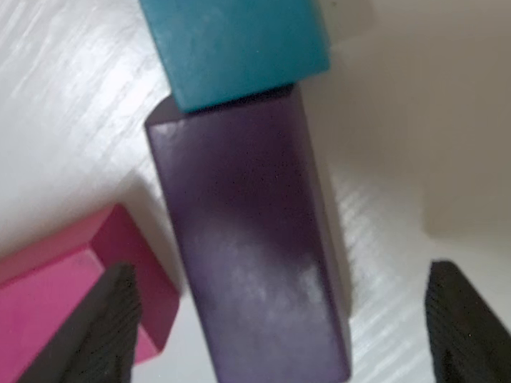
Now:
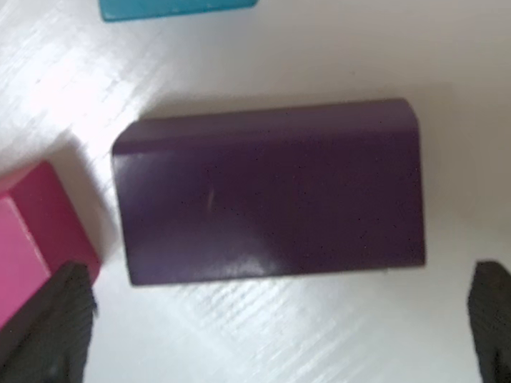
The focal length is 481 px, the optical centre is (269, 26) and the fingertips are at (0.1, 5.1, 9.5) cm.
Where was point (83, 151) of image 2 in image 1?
[150, 191]
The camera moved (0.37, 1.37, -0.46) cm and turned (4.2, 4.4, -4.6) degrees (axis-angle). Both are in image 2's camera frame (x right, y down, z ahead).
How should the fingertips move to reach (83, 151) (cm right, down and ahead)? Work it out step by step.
Same point in image 1: (150, 191)
Lens distortion: small
Corrected for the turn = (150, 191) rotated by (-4.2, -4.4, 4.6) degrees = (91, 224)
Disparity in y = 224 - 151 = 73 px
Pixels from centre = 224 - 26 = 198 px
Depth = (focal length * move down - pixels from centre * move ahead) / disparity = (481 * 1.37 - 198 * (-0.46)) / 73 = (658.97 - (-91.08)) / 73 = 750.05 / 73 = 10.3 cm
Right of the camera ≈ -4.0 cm
Down from the camera ≈ 2.5 cm
Offset = (right, down, depth) - fingertips = (-4.0, 2.5, 10.3) - (0.1, 5.1, 9.5) = (-4.1, -2.6, 0.8) cm
Is that point where the fingertips would close? no
